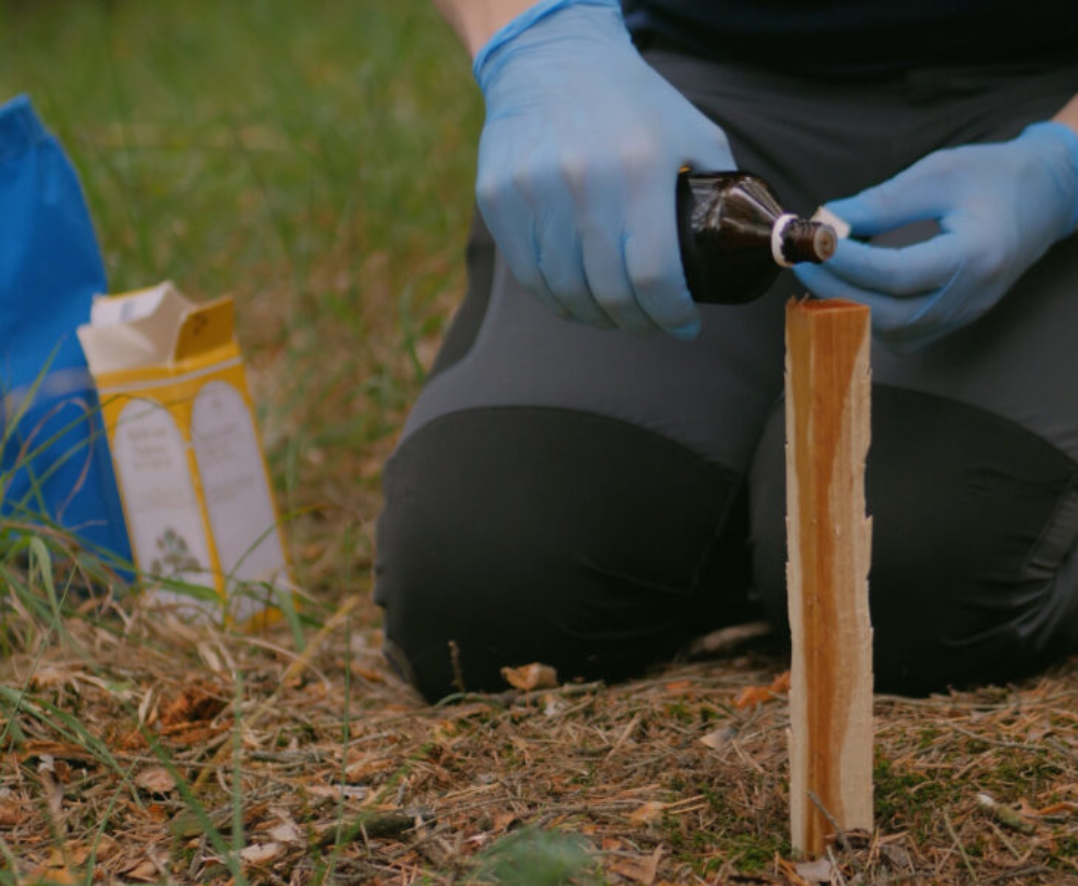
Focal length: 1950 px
Width of the small dark glass bottle near (x=740, y=237) please. [centimetres] Number only.
Answer:
6.6
Width of the cardboard box please. [centimetres] Number only.
Answer:
9.8
how long the cardboard box in real life
[centimetres] Number only.
Answer:
23.4
Need the wooden stake's length. [centimetres] Number only.
Answer:
26.0
dist the cardboard box near (x=188, y=448) to the wooden stake near (x=826, y=570) in centimetres? Number only.
Answer:
54.4
How far into the scene is the small dark glass bottle near (x=740, y=237), counting from the camera in centimetres? Number only.
Answer:
97.9
